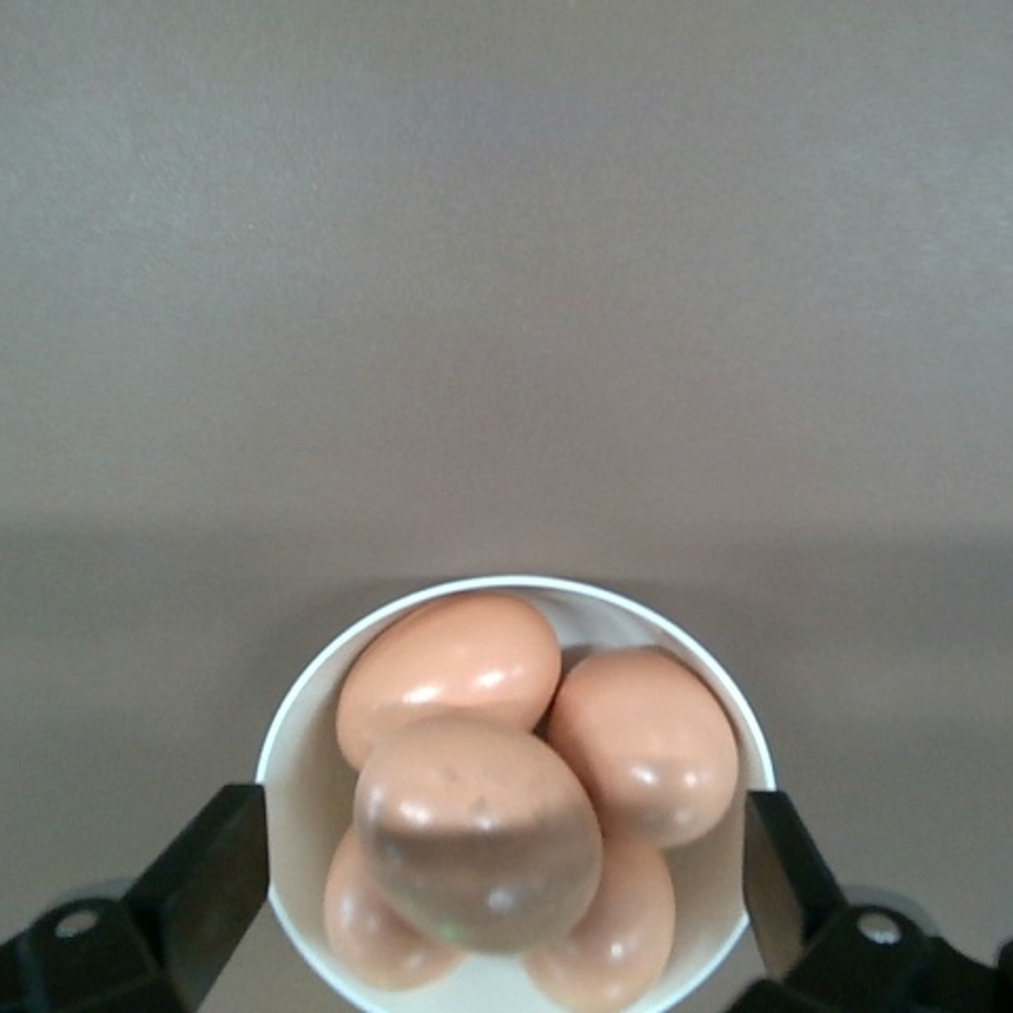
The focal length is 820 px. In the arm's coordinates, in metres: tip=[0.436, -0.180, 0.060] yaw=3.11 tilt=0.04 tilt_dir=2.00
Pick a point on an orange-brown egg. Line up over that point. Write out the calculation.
Orange-brown egg: pixel (610, 959)
Spot straight below the gripper: (514, 791)
Offset right in the picture ≈ 0.020 m
Offset up in the picture ≈ -0.046 m
Picture right, in the arm's axes = (cos(yaw), sin(yaw)) = (cos(3.11), sin(3.11)) = (-1.000, 0.032)
Picture up, in the arm's axes = (-sin(yaw), cos(yaw)) = (-0.032, -1.000)
Move = offset right * picture right + offset up * picture up = 0.020 * (-1.000, 0.032) + (-0.046) * (-0.032, -1.000) = (-0.019, 0.047) m
Goal = tip + move = (0.436, -0.180) + (-0.019, 0.047) = (0.417, -0.133) m
Distance to move = sqrt((-0.019)^2 + 0.047^2) = 0.051 m
Lined up before the move (within 0.02 m)? 0.051 >= 0.02, so no
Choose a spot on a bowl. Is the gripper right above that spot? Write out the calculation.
Bowl: pixel (304, 775)
Spot straight below the gripper: (514, 791)
Offset right in the picture ≈ -0.053 m
Offset up in the picture ≈ -0.010 m
Picture right, in the arm's axes = (cos(yaw), sin(yaw)) = (cos(3.11), sin(3.11)) = (-1.000, 0.032)
Picture up, in the arm's axes = (-sin(yaw), cos(yaw)) = (-0.032, -1.000)
Move = offset right * picture right + offset up * picture up = -0.053 * (-1.000, 0.032) + (-0.010) * (-0.032, -1.000) = (0.053, 0.008) m
Goal = tip + move = (0.436, -0.180) + (0.053, 0.008) = (0.489, -0.172) m
Distance to move = sqrt(0.053^2 + 0.008^2) = 0.054 m
Lined up (within 0.02 m)? 0.054 >= 0.02, so no
